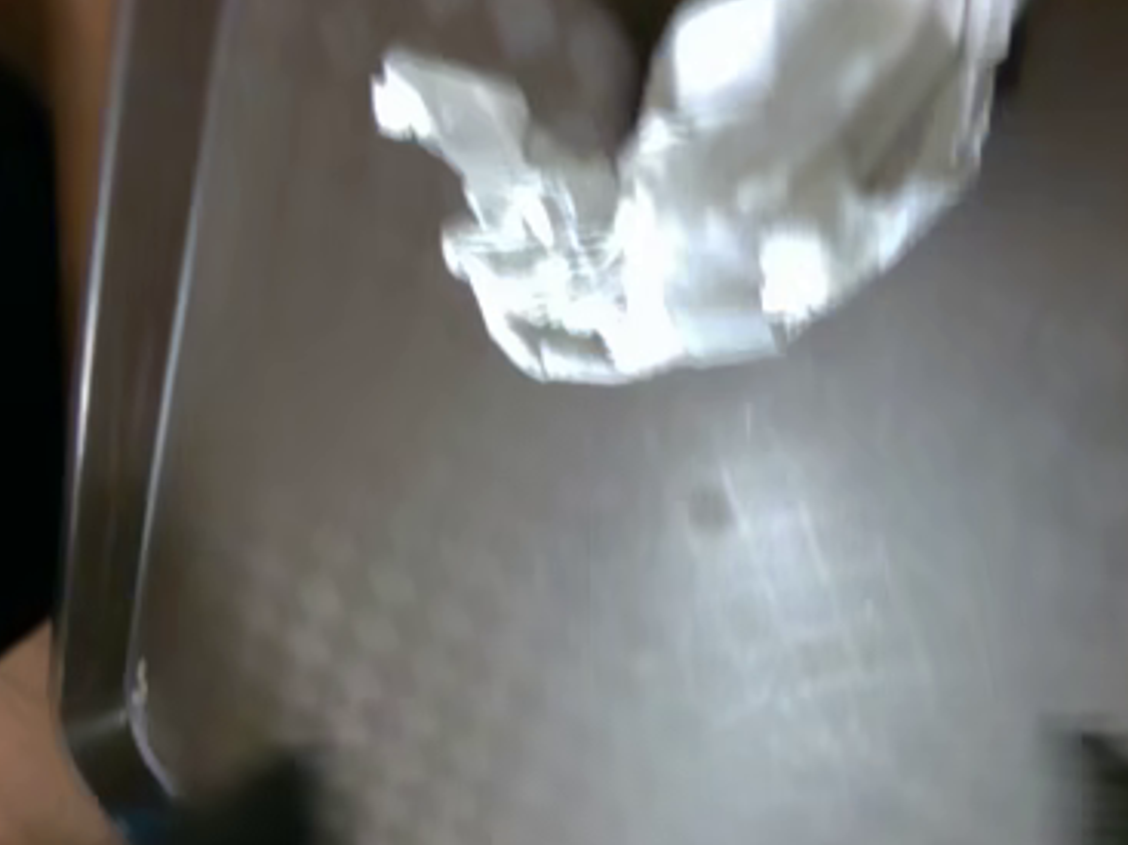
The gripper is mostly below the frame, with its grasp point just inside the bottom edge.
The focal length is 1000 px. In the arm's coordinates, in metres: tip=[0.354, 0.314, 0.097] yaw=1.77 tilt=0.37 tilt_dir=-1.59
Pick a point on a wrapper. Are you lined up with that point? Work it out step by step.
Wrapper: pixel (650, 262)
Spot straight below the gripper: (883, 468)
Error right in the image: about -0.022 m
Error up in the image: about 0.045 m
Image right, in the arm's axes = (cos(yaw), sin(yaw)) = (cos(1.77), sin(1.77)) = (-0.198, 0.980)
Image up, in the arm's axes = (-sin(yaw), cos(yaw)) = (-0.980, -0.198)
Move = error right * image right + error up * image up = -0.022 * (-0.198, 0.980) + 0.045 * (-0.980, -0.198) = (-0.040, -0.030) m
Goal = tip + move = (0.354, 0.314) + (-0.040, -0.030) = (0.314, 0.284) m
Distance to move = sqrt((-0.040)^2 + (-0.030)^2) = 0.050 m
Lined up (within 0.02 m)? 0.050 >= 0.02, so no
